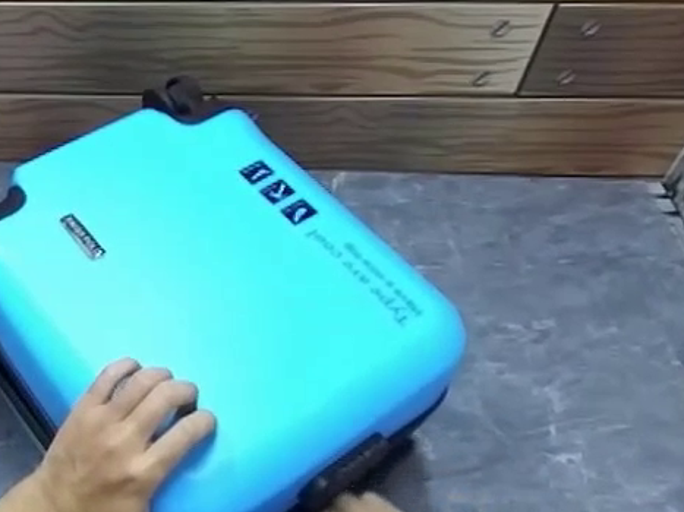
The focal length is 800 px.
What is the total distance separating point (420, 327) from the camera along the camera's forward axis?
0.65m

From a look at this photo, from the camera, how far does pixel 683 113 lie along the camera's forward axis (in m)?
1.10

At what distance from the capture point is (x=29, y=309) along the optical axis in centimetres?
58.3

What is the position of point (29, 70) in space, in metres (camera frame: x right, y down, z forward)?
(-0.351, -0.216, 0.858)

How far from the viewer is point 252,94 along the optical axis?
943 millimetres

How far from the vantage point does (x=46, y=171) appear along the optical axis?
656 mm

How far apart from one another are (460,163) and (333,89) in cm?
21.2

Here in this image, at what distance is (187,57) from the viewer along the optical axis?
2.894ft

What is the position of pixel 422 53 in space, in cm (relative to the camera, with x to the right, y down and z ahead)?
(8.6, -23.0, 95.7)

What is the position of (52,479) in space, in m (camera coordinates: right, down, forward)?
(-0.188, 0.151, 0.506)

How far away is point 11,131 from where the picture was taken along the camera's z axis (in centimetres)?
92.9

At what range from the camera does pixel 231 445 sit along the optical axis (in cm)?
54.8

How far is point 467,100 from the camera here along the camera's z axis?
1.02 metres
